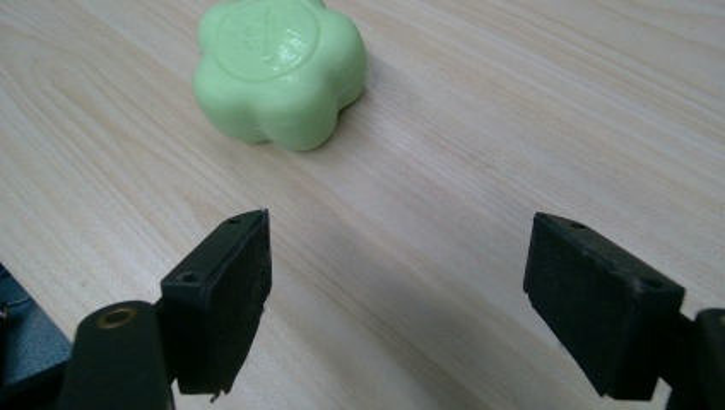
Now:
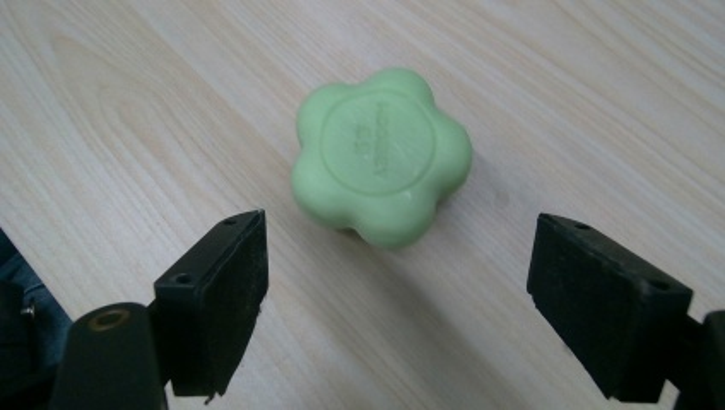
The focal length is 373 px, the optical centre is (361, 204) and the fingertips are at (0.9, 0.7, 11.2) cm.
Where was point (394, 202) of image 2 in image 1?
[282, 84]
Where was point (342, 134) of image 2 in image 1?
[234, 36]
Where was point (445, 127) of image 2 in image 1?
[330, 19]
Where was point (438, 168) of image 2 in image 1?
[323, 51]
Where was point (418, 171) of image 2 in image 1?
[303, 55]
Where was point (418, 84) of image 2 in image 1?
out of view
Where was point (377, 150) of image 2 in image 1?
[265, 43]
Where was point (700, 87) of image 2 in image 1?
out of view
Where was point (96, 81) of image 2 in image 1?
[30, 56]
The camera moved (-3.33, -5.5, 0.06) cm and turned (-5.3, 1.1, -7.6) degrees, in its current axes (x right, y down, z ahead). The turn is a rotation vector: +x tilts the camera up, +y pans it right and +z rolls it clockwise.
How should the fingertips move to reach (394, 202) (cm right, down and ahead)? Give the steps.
Same point in image 1: (282, 84)
Lens distortion: small
Without the rotation = (282, 84) rotated by (5.3, -1.1, 7.6) degrees = (291, 34)
Shift in y = 34 - 202 = -168 px
Pixels from centre = 34 - 204 = -170 px
Depth = (focal length × move down - pixels from centre × move ahead) / shift = (373 × (-5.5) - (-170) × 0.06) / (-168) = (-2051.5 - (-10.2)) / (-168) = -2041.3 / (-168) = 12.2 cm
Right of the camera = (x - centre x) × depth / focal length = (394 - 361) × 12.2 / 373 = 1.1 cm
Down from the camera = (y - centre y) × depth / focal length = (202 - 204) × 12.2 / 373 = -0.1 cm
Offset = (right, down, depth) - fingertips = (1.1, -0.1, 12.2) - (0.9, 0.7, 11.2) = (0.2, -0.8, 1.0) cm
Would closing now pinch that exact spot? maybe
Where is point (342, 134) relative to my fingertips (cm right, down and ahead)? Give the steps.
Same point in image 1: (234, 36)
Lens distortion: small
Without the rotation = (234, 36) rotated by (5.3, -1.1, 7.6) degrees = (246, -26)
Shift in y = -26 - 134 = -160 px
Pixels from centre = -26 - 204 = -230 px
Depth = (focal length × move down - pixels from centre × move ahead) / shift = (373 × (-5.5) - (-230) × 0.06) / (-160) = (-2051.5 - (-13.8)) / (-160) = -2037.7 / (-160) = 12.7 cm
Right of the camera = (x - centre x) × depth / focal length = (342 - 361) × 12.7 / 373 = -0.6 cm
Down from the camera = (y - centre y) × depth / focal length = (134 - 204) × 12.7 / 373 = -2.4 cm
Offset = (right, down, depth) - fingertips = (-0.6, -2.4, 12.7) - (0.9, 0.7, 11.2) = (-1.5, -3.1, 1.5) cm
Would closing now pinch that exact spot? no
